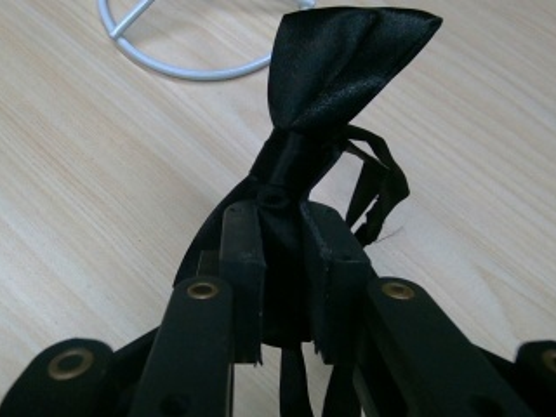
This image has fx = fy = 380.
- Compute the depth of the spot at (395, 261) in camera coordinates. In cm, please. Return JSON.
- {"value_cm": 20.4}
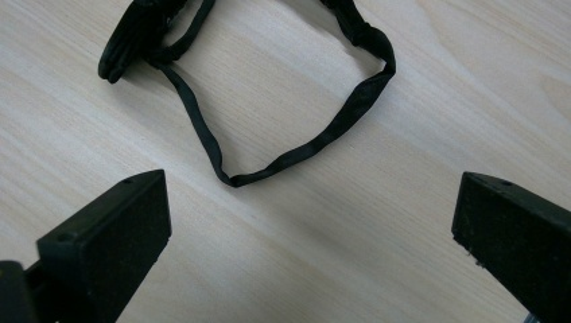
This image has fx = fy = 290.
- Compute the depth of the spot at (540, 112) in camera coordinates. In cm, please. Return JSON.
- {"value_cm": 14.7}
